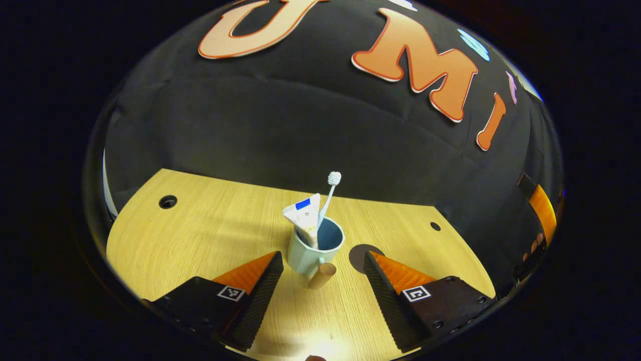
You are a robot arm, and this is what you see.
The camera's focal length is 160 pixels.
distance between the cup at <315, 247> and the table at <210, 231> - 26 centimeters
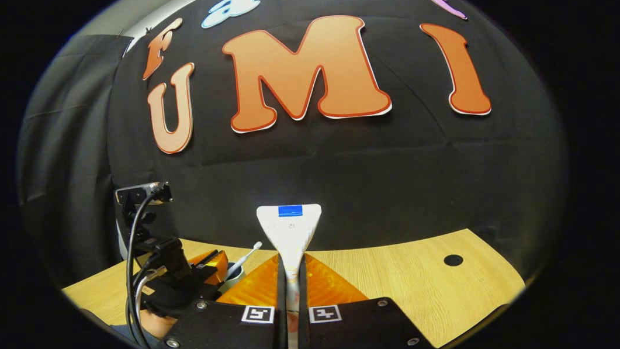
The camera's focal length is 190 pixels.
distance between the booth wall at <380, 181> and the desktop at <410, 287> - 27 centimeters
